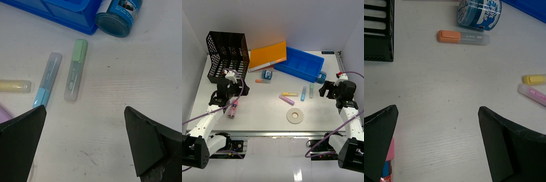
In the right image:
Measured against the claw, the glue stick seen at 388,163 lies left.
